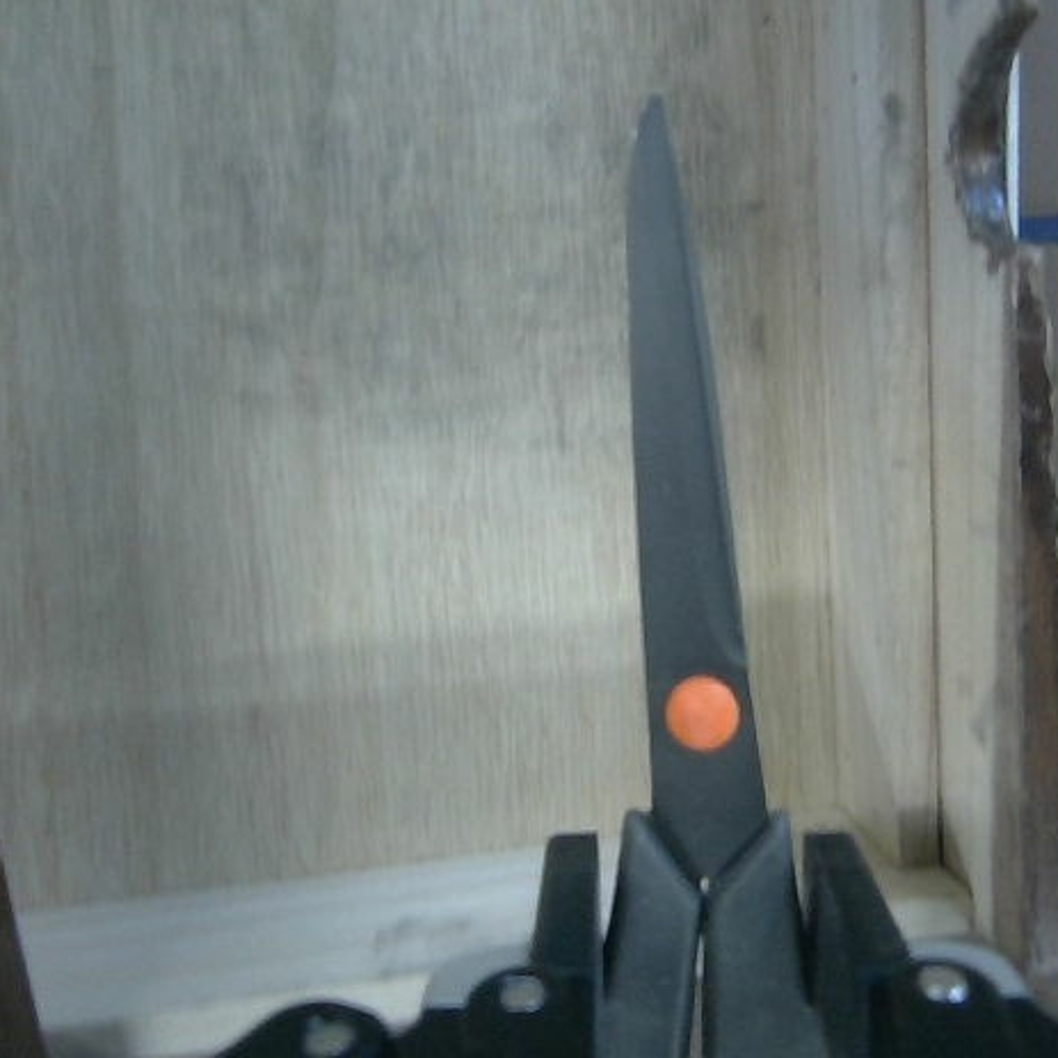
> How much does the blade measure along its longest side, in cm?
Approx. 10 cm
